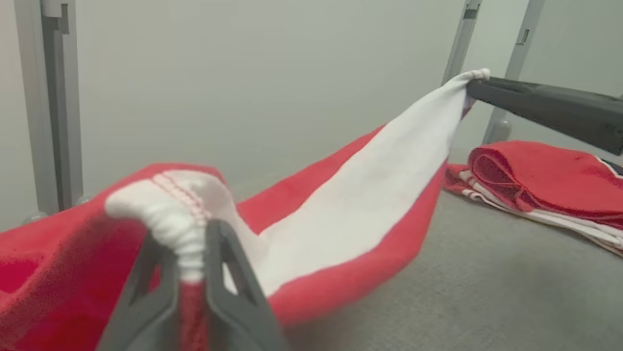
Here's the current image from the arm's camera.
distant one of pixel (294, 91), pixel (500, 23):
pixel (500, 23)
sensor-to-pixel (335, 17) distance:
88.9 centimetres
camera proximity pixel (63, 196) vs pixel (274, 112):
pixel (63, 196)
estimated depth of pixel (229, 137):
79.7 centimetres
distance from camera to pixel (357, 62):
98.9 centimetres
